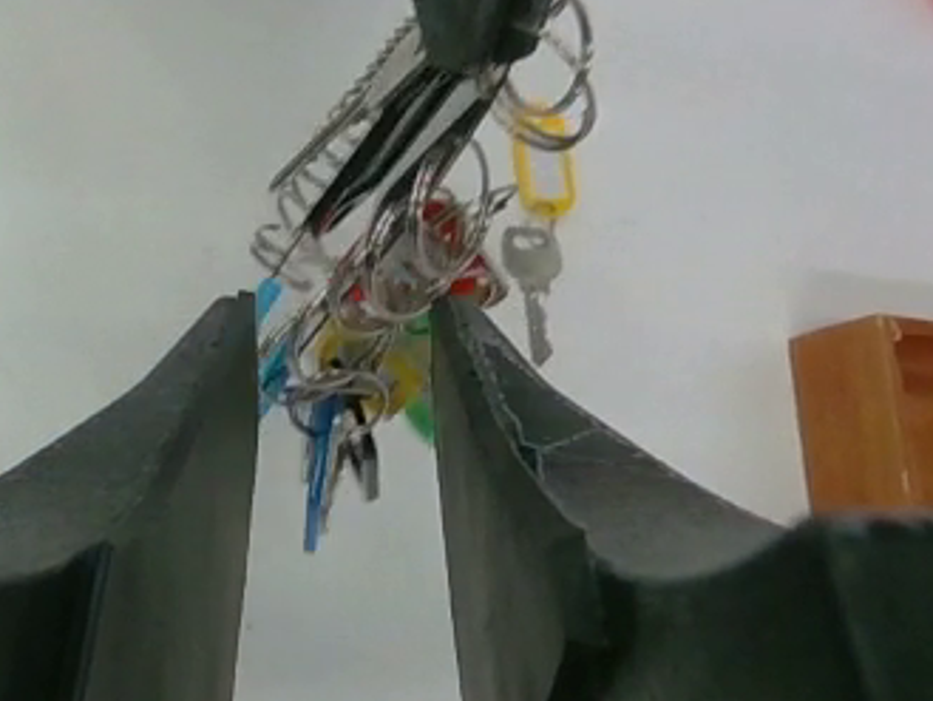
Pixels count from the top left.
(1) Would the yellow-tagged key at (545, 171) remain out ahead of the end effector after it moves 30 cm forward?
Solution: No.
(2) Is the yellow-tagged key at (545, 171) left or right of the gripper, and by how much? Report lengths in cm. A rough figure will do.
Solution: 8 right
